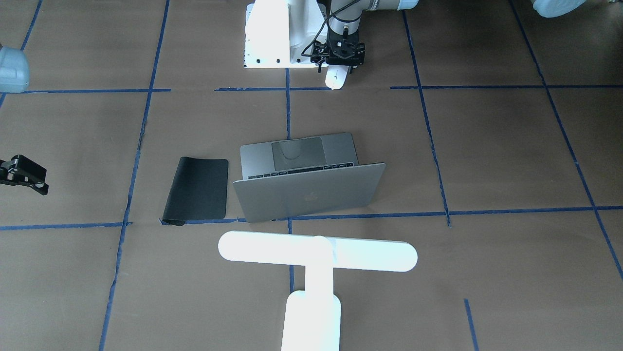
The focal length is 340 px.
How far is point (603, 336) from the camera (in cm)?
75.4
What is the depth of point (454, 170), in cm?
91.5
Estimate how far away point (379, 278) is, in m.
0.785
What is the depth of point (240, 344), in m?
0.719
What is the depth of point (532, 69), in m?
1.071
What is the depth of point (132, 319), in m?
0.729
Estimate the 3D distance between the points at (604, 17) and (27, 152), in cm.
188.0
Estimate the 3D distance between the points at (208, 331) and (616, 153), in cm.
119.2
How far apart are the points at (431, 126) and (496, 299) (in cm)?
47.8
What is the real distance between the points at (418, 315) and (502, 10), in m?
1.082
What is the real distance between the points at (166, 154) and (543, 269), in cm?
99.0
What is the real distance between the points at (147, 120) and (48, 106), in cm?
28.0
